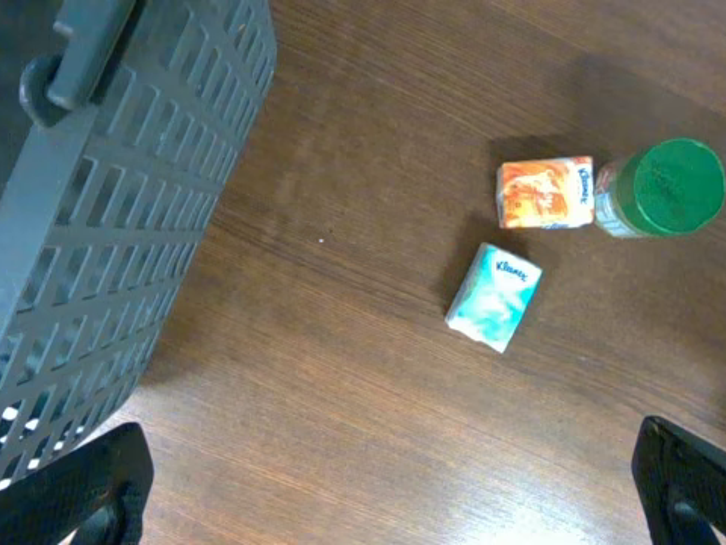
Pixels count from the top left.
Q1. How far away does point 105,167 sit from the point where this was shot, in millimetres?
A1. 204 millimetres

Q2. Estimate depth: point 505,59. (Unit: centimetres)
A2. 41 centimetres

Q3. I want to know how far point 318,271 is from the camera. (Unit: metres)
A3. 0.42 metres

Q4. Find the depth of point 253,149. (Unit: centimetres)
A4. 42 centimetres

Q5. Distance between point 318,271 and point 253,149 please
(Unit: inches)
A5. 5 inches

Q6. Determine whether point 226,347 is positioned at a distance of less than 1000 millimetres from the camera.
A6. yes

